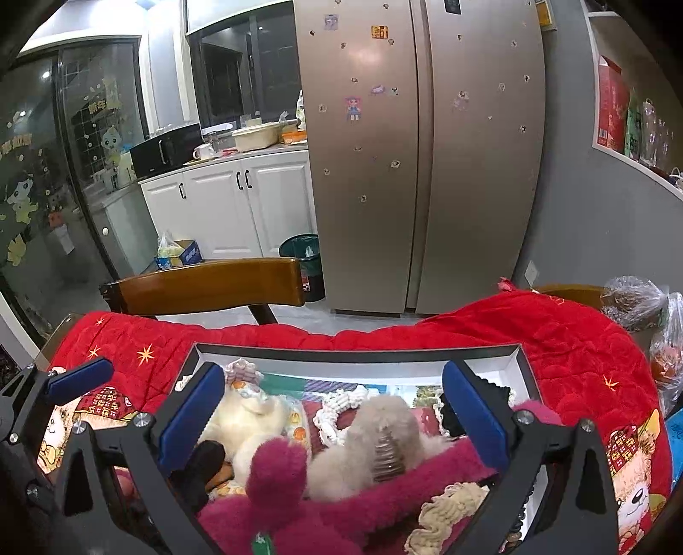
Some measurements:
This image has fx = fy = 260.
**Question:** Tell me by how much pixel (189, 337) is farther from the camera than pixel (437, 374). Roughly is fine.
**Answer:** Around 8 centimetres, I think.

**Question:** Pixel (142, 154) is how far from the camera? Roughly is fine.
**Answer:** Somewhere near 125 centimetres.

**Question:** Please identify which of pixel (232, 366) and pixel (343, 286) is nearest the camera.
**Answer:** The closer one is pixel (232, 366).

**Question:** Which is nearer in depth, pixel (354, 486) or pixel (503, 236)?
**Answer:** Pixel (354, 486) is closer.

**Question:** Please give distance of pixel (503, 236) from pixel (142, 154). Roughly is fine.
**Answer:** Just about 215 centimetres.

**Question:** In three-dimensional space, how far apart are pixel (189, 337) and pixel (354, 486)? Roughly is fine.
**Answer:** Straight line: 26 centimetres.

